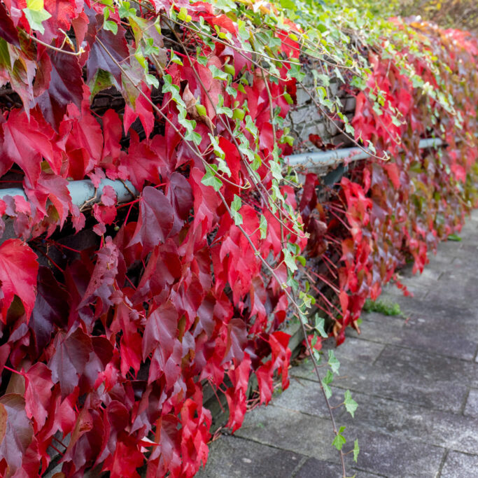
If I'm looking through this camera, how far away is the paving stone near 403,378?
Close to 265.1 cm.
